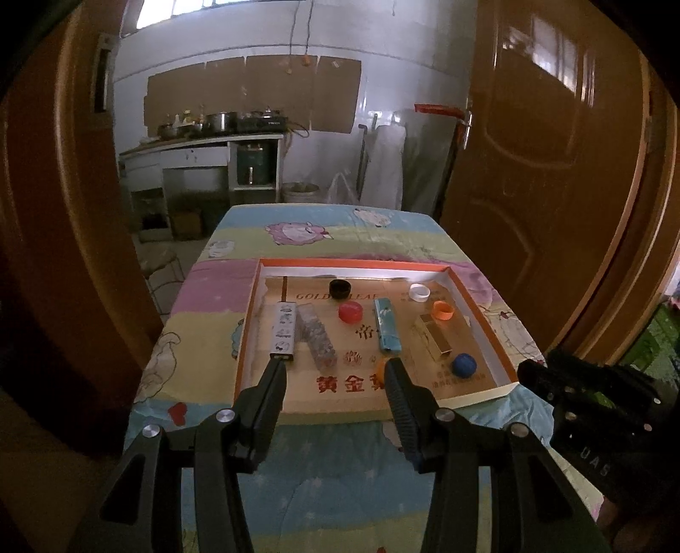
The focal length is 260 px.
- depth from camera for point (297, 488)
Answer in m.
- roughly 0.170 meters
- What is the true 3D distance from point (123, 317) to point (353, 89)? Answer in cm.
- roughly 214.6 centimeters
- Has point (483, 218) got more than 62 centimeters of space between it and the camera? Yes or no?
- yes
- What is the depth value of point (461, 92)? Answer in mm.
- roughly 1554 millimeters
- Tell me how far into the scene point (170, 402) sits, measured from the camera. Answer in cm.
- roughly 20.5 centimeters
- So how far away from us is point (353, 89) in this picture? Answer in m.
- roughly 1.553 meters
